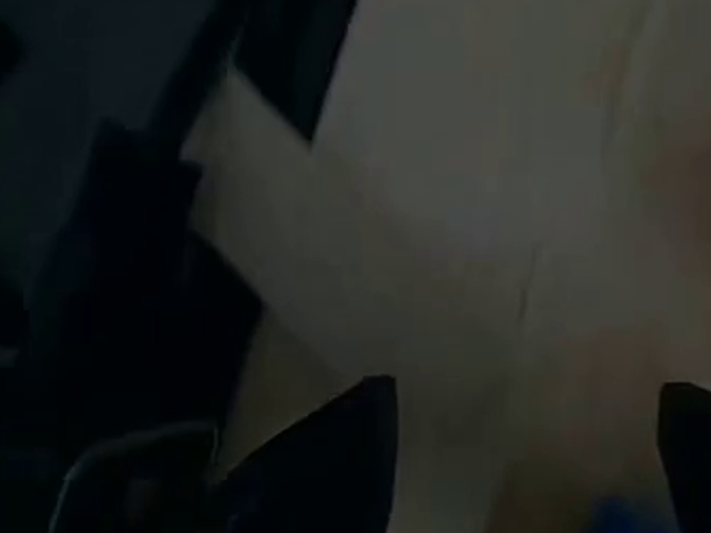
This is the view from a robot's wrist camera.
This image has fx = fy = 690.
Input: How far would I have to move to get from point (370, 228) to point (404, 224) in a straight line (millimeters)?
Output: 7
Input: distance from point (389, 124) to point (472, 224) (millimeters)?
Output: 27
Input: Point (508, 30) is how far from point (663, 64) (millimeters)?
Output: 32
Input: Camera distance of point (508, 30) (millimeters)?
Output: 139
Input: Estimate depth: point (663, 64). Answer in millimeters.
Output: 132
